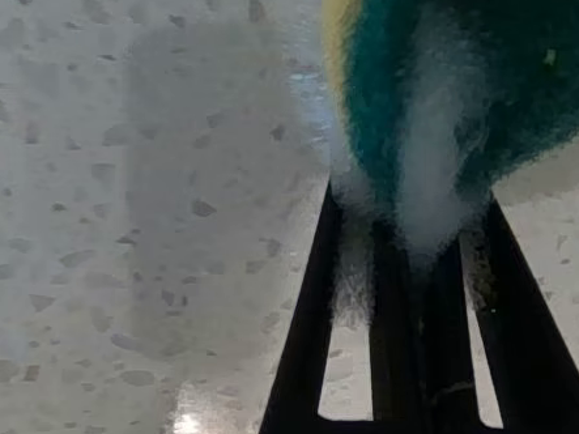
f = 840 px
1. Can you tell how far the spot at (x=183, y=252) is from the camera?
That's 0.134 m.
2. Report the point-to-point distance between the spot at (x=262, y=89) and the spot at (x=234, y=38).
approx 0.008 m
3. What distance separates the spot at (x=162, y=43) from the camera?
Estimated at 0.119 m.
4. dist the spot at (x=137, y=276) to the spot at (x=144, y=215)?
Approximately 0.011 m.
5. Depth to the spot at (x=137, y=276), please.
Its depth is about 0.134 m.
